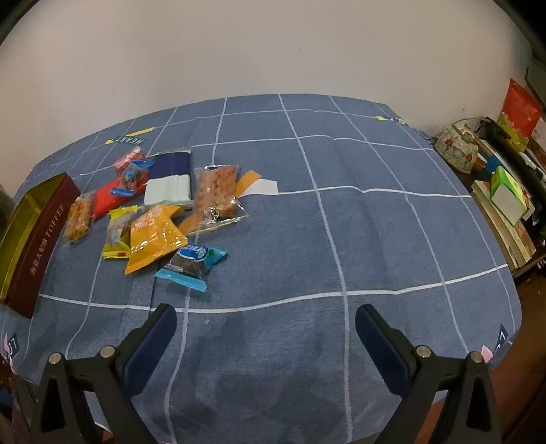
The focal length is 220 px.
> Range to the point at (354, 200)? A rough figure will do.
230 mm
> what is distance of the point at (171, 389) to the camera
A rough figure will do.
110 mm
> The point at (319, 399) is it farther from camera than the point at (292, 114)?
No
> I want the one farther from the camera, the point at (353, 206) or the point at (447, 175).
The point at (447, 175)
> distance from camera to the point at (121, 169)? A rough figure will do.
256 mm
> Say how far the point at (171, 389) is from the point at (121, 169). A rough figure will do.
286 mm
